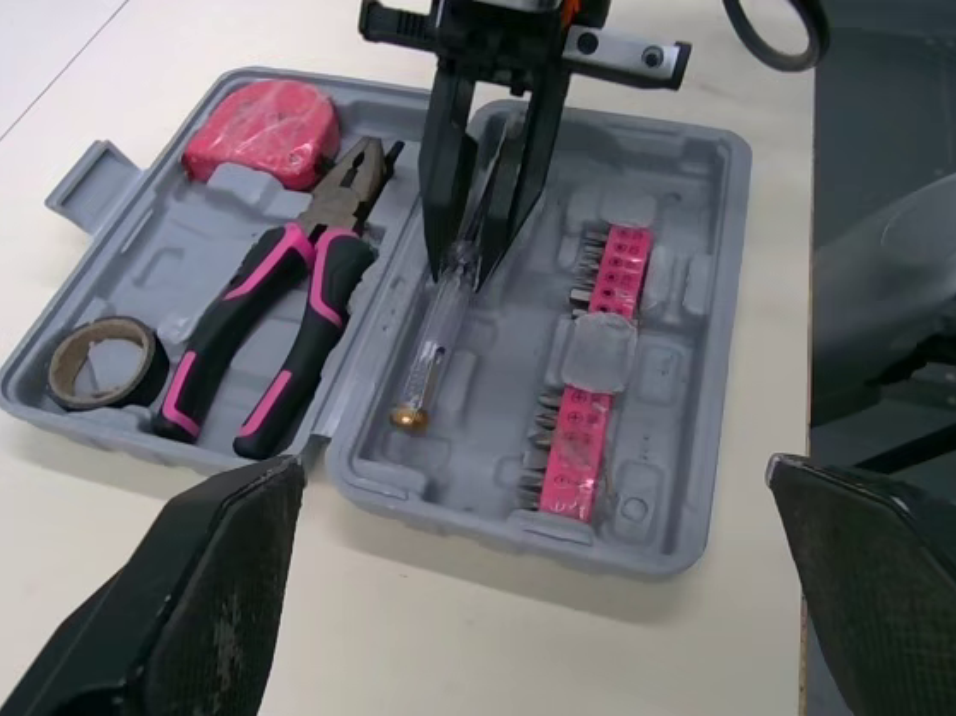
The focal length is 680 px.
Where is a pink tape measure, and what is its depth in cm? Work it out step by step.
Location: (260, 144)
Edge pixels: (202, 125), (338, 141)
Size in the image = sqrt((338 - 202)^2 + (141 - 125)^2) = 137 px
Real size: about 6.0 cm
Depth = focal length * real size / size in the image = 680 * 6.0 / 137 = 29.8 cm
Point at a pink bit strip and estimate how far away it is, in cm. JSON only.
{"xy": [577, 448], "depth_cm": 21.2}
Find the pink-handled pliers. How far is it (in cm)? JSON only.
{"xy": [318, 325], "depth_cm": 23.7}
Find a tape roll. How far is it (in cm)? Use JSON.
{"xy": [100, 356], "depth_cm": 24.8}
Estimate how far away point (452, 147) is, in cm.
22.3
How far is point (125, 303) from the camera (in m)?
0.264
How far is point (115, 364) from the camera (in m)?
0.245
